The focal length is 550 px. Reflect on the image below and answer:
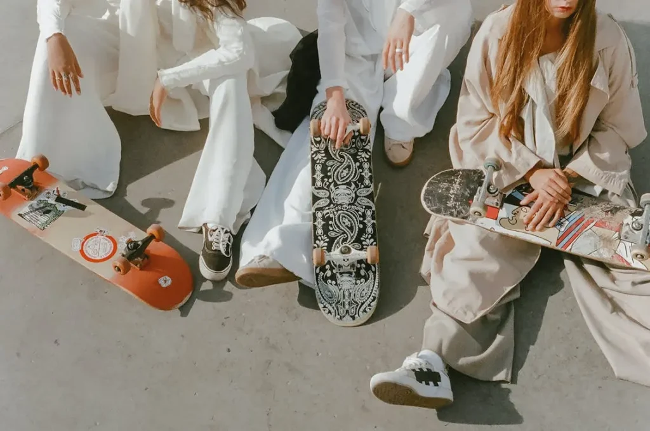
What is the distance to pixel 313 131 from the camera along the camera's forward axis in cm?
225

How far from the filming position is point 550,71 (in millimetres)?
1804

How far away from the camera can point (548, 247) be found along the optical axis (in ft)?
6.81

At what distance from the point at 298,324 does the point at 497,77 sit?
3.76ft

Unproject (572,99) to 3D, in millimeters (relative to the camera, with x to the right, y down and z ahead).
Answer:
(805, -376, 1794)

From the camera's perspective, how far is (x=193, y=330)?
6.97 feet

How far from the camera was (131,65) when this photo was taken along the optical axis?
2332mm

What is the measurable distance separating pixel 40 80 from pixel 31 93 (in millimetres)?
75

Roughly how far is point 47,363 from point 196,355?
22.7 inches

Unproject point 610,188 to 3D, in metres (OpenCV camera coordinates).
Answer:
(0.99, -0.09, 1.90)

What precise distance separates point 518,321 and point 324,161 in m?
0.96

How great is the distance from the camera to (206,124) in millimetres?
2594

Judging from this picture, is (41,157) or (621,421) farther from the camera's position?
(41,157)

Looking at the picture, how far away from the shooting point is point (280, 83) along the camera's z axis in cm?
254

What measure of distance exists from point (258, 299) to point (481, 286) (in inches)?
33.5

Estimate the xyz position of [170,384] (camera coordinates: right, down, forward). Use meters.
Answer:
(-0.57, 0.62, 2.03)

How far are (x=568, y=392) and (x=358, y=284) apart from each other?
0.82 meters

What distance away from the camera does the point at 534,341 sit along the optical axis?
200 centimetres

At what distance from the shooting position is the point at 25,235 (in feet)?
7.75
